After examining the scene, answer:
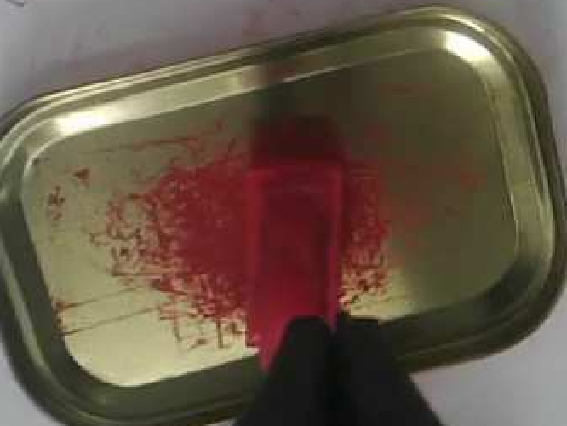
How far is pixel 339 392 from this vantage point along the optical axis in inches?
3.73

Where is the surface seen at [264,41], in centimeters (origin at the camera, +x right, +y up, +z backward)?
(-0.4, 4.1, -19.7)

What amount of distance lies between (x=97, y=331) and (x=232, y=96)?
0.218 ft

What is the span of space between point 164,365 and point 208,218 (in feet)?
0.12

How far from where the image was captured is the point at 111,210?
0.20 m

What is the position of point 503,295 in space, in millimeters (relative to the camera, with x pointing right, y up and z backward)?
(54, -20, -207)

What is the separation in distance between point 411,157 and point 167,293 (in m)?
0.07

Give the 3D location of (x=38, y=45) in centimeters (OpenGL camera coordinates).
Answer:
(-5.8, 4.0, -19.8)

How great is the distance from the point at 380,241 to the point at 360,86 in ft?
0.13

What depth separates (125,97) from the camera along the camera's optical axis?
19.8 cm

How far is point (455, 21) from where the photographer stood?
0.635ft

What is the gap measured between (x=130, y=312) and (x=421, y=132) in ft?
0.28

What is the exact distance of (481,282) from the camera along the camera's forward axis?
209 millimetres

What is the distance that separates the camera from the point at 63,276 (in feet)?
0.68

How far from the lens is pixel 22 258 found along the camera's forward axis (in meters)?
0.20

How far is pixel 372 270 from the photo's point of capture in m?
0.21

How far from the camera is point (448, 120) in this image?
204 mm
